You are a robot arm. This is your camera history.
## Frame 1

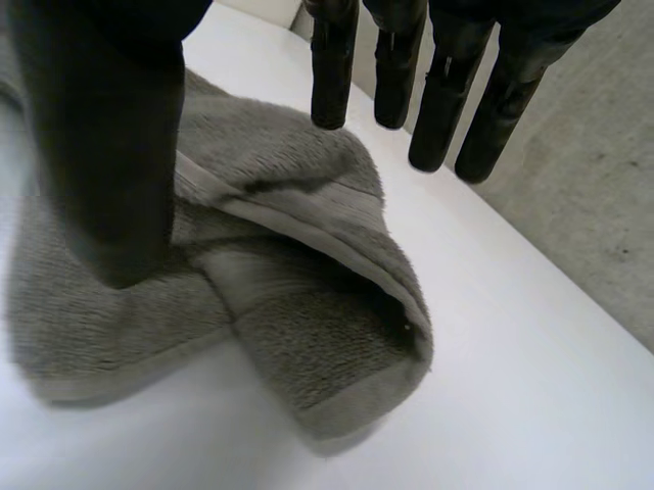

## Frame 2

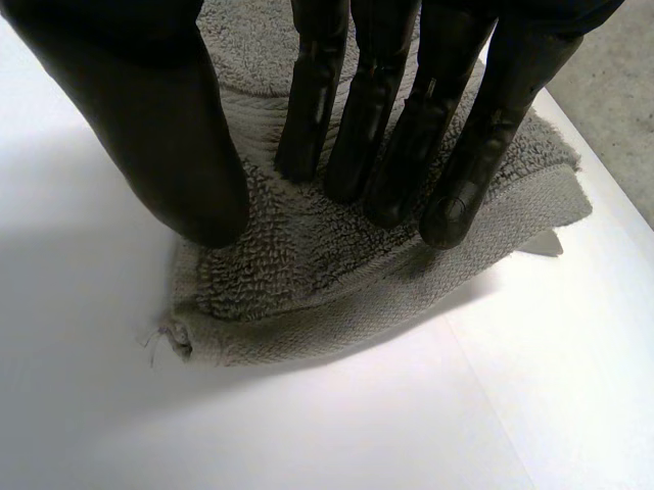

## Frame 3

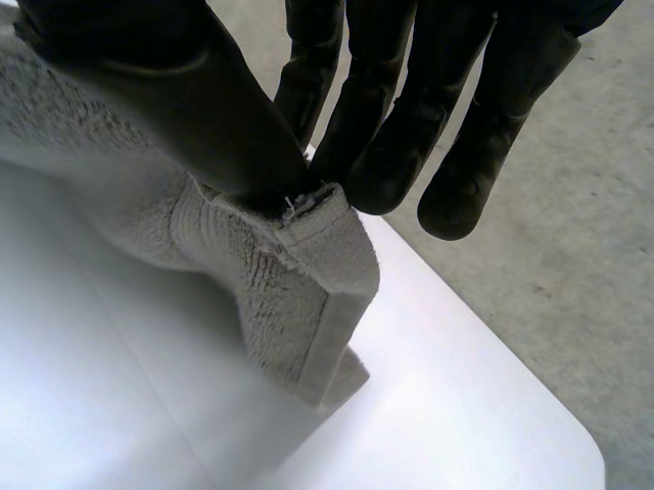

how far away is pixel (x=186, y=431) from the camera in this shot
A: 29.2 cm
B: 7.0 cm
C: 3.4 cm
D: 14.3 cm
A
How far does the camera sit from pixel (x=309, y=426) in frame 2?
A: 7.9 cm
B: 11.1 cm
B
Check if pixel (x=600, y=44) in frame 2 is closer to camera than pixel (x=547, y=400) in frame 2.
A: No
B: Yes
A
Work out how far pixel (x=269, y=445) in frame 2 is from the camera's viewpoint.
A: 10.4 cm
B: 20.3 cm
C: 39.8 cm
A
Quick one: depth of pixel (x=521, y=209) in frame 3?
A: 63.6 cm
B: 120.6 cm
A
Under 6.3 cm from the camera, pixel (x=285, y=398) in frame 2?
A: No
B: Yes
A
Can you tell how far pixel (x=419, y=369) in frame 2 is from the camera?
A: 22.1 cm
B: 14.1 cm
B
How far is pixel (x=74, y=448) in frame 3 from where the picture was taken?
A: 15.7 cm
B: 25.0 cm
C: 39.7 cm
B
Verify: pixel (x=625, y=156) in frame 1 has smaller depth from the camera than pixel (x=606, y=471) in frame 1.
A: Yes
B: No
B
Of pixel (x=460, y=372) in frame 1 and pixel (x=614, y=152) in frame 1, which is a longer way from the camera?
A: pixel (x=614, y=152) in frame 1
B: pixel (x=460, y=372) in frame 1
A
